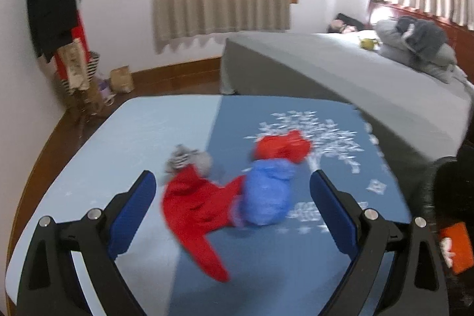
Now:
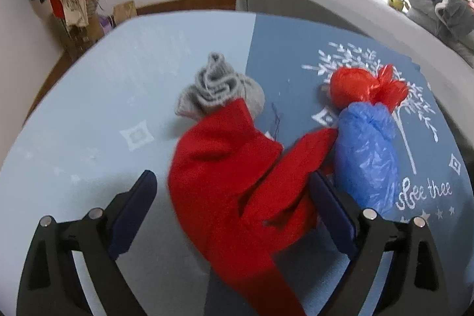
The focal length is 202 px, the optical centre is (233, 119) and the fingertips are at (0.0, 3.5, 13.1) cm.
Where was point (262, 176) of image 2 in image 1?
[207, 199]
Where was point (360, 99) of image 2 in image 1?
[269, 157]
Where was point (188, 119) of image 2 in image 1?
[172, 174]
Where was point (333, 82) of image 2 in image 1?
[257, 147]
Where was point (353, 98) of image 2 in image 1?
[265, 157]
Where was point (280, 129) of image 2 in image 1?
[222, 178]
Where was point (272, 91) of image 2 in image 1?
[221, 156]
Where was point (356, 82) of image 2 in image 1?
[267, 146]
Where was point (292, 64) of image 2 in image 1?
[238, 136]
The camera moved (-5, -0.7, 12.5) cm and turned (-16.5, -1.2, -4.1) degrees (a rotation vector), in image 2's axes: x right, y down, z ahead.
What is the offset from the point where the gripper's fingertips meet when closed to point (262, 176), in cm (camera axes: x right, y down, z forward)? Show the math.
In image 1: (207, 199)
Lens distortion: too large to triangulate
Estimated depth ≈ 11.7 cm
Right of the camera = (x − centre x) × depth ÷ focal length = (262 − 233) × 11.7 ÷ 202 = 1.7 cm
Down from the camera = (y − centre y) × depth ÷ focal length = (176 − 119) × 11.7 ÷ 202 = 3.3 cm
Offset = (right, down, depth) − fingertips = (1.7, 3.3, 11.7) − (0.0, 3.5, 13.1) = (1.7, -0.2, -1.4) cm
Between the fingers? yes
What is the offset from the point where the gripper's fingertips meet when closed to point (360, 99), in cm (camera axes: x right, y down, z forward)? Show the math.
In image 1: (269, 157)
Lens distortion: too large to triangulate
Estimated depth ≈ 13.8 cm
Right of the camera ≈ 10.2 cm
Down from the camera ≈ -1.7 cm
Offset = (right, down, depth) − fingertips = (10.2, -1.7, 13.8) − (0.0, 3.5, 13.1) = (10.2, -5.2, 0.7) cm
Between the fingers? no
